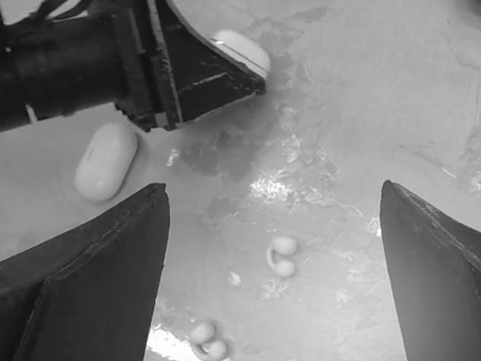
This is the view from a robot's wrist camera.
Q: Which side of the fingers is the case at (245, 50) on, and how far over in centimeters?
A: Left: 2.3 centimetres
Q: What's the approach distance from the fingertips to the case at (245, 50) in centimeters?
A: 20.3 centimetres
